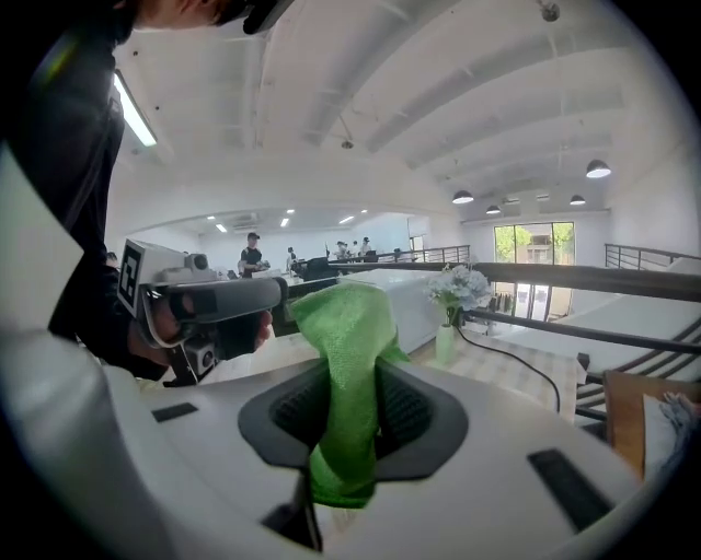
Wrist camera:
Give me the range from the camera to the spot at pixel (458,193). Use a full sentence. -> The spot at pixel (458,193) sits 296.0 centimetres from the camera.
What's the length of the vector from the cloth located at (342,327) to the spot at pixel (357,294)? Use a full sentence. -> The segment joining the cloth located at (342,327) and the spot at pixel (357,294) has a length of 2.4 centimetres.
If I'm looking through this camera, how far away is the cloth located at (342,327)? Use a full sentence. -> The depth of the cloth located at (342,327) is 10.1 centimetres.
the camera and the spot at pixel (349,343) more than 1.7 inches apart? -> yes
